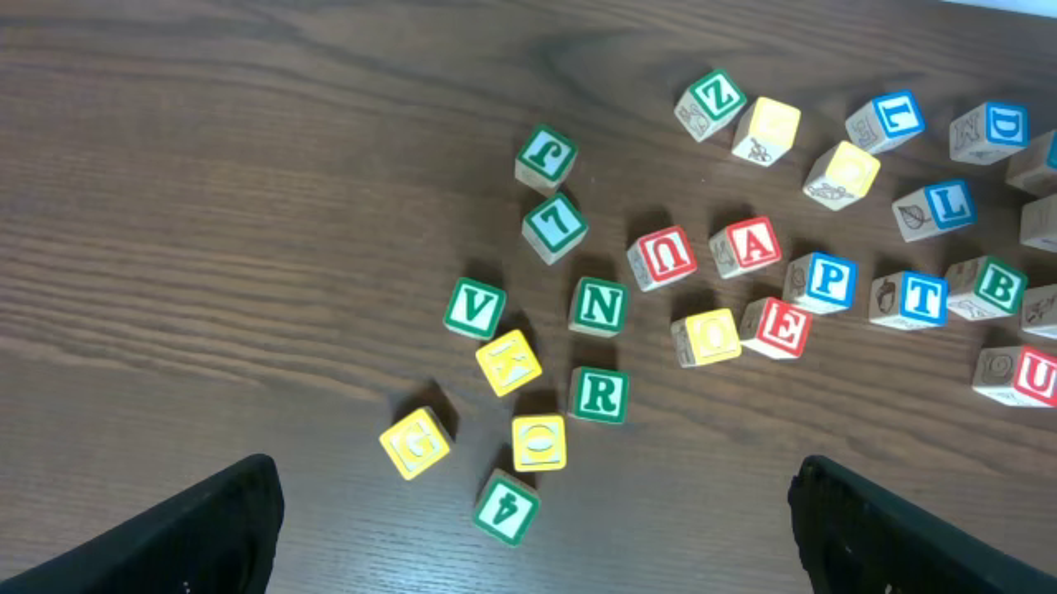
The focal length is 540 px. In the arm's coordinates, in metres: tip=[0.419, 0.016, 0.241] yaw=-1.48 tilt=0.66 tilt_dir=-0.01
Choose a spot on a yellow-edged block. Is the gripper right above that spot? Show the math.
Yellow-edged block: at (537, 428)
Where the gripper would land: (499, 429)
Offset right in the image ≈ 0.021 m
Offset up in the image ≈ 0.002 m
Image right, in the arm's axes = (cos(yaw), sin(yaw)) = (cos(-1.48), sin(-1.48)) = (0.091, -0.996)
Image up, in the arm's axes = (-sin(yaw), cos(yaw)) = (0.996, 0.091)
Move = offset right * image right + offset up * image up = 0.021 * (0.091, -0.996) + 0.002 * (0.996, 0.091) = (0.004, -0.021) m
Goal = tip + move = (0.419, 0.016) + (0.004, -0.021) = (0.423, -0.005) m
Length of the move = sqrt(0.004^2 + (-0.021)^2) = 0.021 m
Lined up (within 0.02 m)? 0.021 >= 0.02, so no
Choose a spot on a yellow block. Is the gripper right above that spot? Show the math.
Yellow block: at (507, 362)
Where the gripper would land: (499, 429)
Offset right in the image ≈ 0.004 m
Offset up in the image ≈ 0.040 m
Image right, in the arm's axes = (cos(yaw), sin(yaw)) = (cos(-1.48), sin(-1.48)) = (0.091, -0.996)
Image up, in the arm's axes = (-sin(yaw), cos(yaw)) = (0.996, 0.091)
Move = offset right * image right + offset up * image up = 0.004 * (0.091, -0.996) + 0.040 * (0.996, 0.091) = (0.040, 0.000) m
Goal = tip + move = (0.419, 0.016) + (0.040, 0.000) = (0.459, 0.016) m
Length of the move = sqrt(0.040^2 + 0.000^2) = 0.040 m
Lined up (within 0.02 m)? 0.040 >= 0.02, so no
